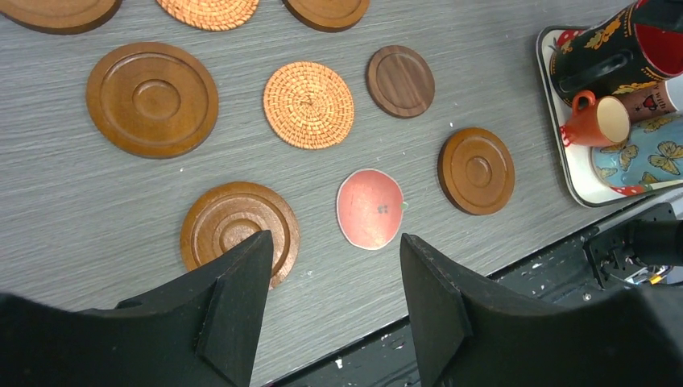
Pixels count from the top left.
the stray brown coaster @ [240, 209] L-R distance from jaws ... left by 9 cm
tool tip to the woven coaster @ [214, 15] along axis ... 28 cm
the wooden coaster @ [152, 93] offset from gripper (L/R) ... left by 17 cm
